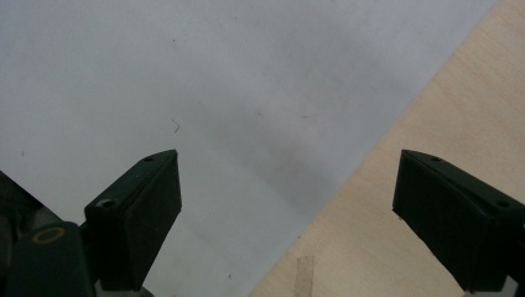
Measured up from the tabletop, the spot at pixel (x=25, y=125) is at 18 mm.
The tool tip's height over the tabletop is 78 mm.
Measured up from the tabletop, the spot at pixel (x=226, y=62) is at 20 mm.
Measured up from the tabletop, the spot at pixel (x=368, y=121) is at 21 mm.
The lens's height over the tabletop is 190 mm.
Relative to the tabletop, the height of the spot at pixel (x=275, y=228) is 21 mm.
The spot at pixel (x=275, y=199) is 21 mm above the tabletop.
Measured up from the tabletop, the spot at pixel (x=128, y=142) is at 19 mm.
